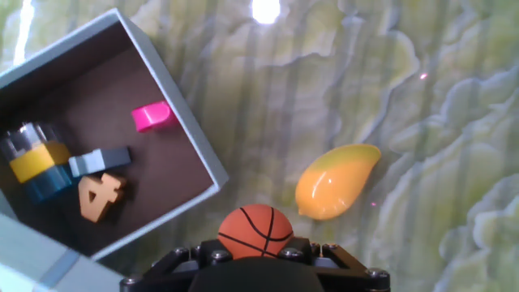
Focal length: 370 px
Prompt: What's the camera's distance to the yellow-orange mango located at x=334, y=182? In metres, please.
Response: 0.294 metres

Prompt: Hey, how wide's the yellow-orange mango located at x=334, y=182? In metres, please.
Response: 0.045 metres

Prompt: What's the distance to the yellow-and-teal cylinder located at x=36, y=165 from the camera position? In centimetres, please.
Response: 29.3 centimetres

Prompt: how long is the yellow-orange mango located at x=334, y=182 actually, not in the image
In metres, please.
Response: 0.069 metres

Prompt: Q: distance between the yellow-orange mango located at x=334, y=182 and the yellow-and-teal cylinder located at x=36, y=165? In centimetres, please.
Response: 23.7 centimetres

